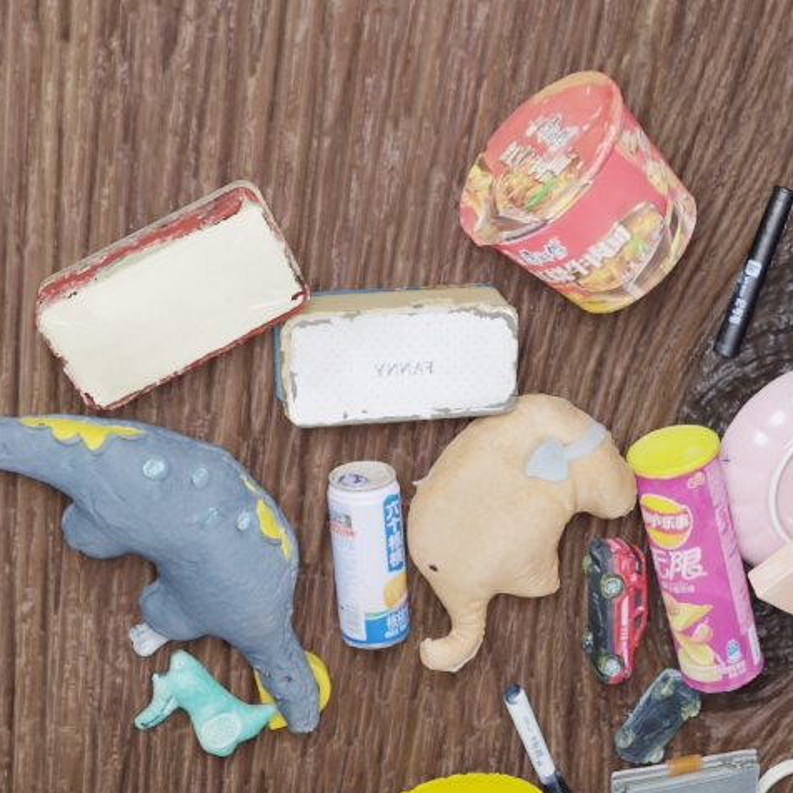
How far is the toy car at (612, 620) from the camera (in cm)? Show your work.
Endpoints: (616, 538), (614, 685)
Real size ~ 11.8 cm
Apparent size = sqrt((616 - 614)**2 + (685 - 538)**2) = 147 px
Focal length ~ 1530 px
Distance from the camera = focal length * real size / apparent size = 1530 * 11.8 / 147 = 122.8 cm
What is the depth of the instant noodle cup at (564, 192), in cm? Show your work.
Endpoints: (503, 121), (663, 280)
Real size ~ 15.3 cm
Apparent size = sqrt((663 - 503)**2 + (280 - 121)**2) = 226 px
Distance from the camera = focal length * real size / apparent size = 1530 * 15.3 / 226 = 103.6 cm
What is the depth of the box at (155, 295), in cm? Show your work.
Endpoints: (55, 356), (285, 236)
Real size ~ 17.3 cm
Apparent size = sqrt((285 - 55)**2 + (356 - 236)**2) = 259 px
Distance from the camera = focal length * real size / apparent size = 1530 * 17.3 / 259 = 102.2 cm
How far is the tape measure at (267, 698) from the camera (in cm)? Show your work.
Endpoints: (256, 700), (330, 675)
Real size ~ 6.1 cm
Apparent size = sqrt((330 - 256)**2 + (700 - 675)**2) = 78 px
Distance from the camera = focal length * real size / apparent size = 1530 * 6.1 / 78 = 119.7 cm
